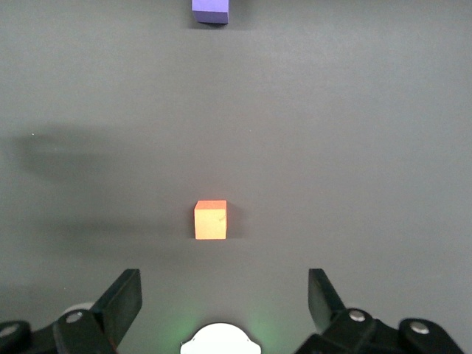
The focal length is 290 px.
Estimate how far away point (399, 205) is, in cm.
61.7
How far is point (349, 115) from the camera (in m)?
0.578
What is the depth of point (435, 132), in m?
0.586
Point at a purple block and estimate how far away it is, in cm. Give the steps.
Location: (209, 11)
Endpoints: (193, 11), (228, 11)
Size in pixels = 228 - 193 = 35 px
Real size ≈ 6.0 cm
Depth = focal length · real size / size in pixels = 290 · 6.0 / 35 = 49.7 cm
